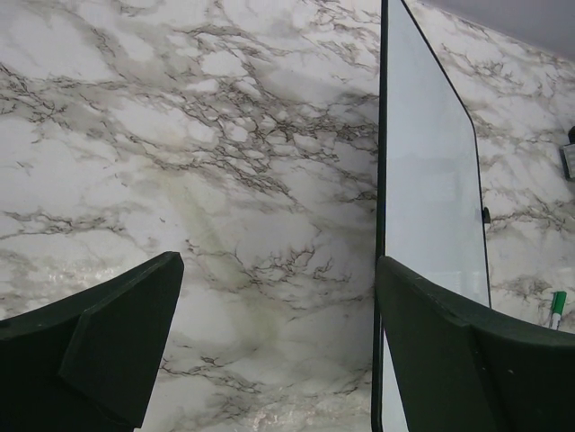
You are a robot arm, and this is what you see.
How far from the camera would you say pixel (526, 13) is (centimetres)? 67.1
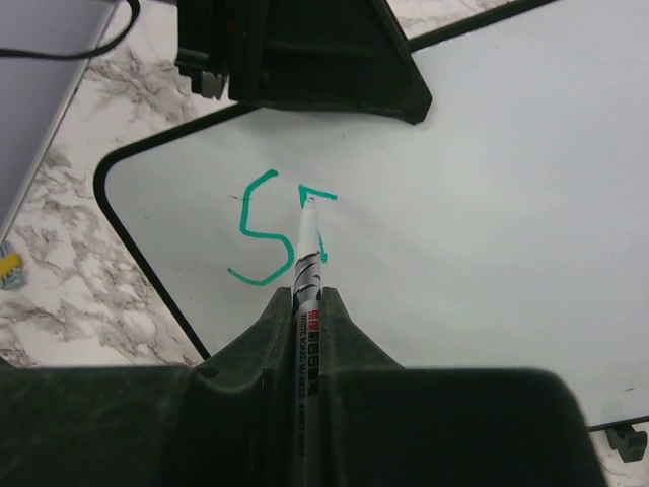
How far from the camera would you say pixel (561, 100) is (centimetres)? 18.1
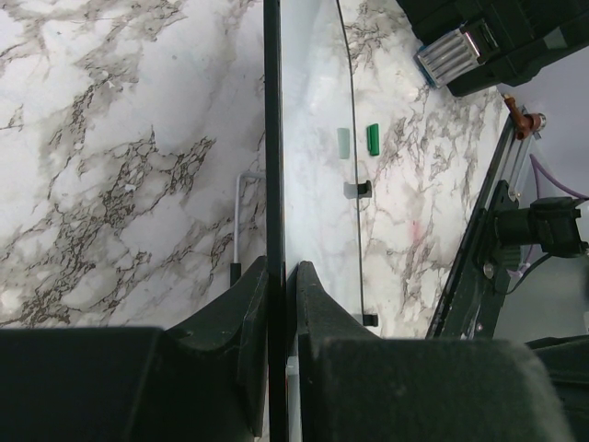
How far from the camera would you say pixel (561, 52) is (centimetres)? 48.0
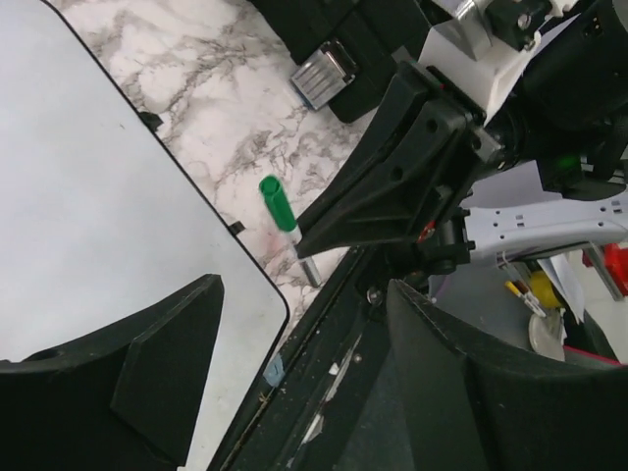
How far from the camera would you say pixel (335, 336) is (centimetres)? 53.1
